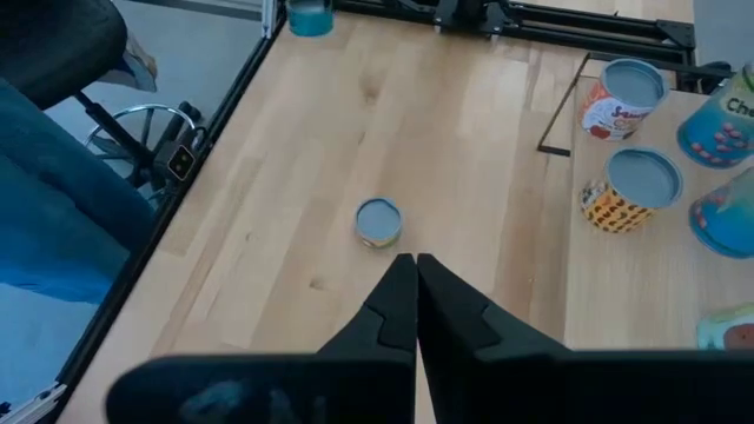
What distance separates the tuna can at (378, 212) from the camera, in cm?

52.7 centimetres

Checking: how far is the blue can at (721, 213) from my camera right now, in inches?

13.3 inches

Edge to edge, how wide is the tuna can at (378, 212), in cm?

6.3 centimetres

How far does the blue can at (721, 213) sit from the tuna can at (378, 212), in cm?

36.0 centimetres

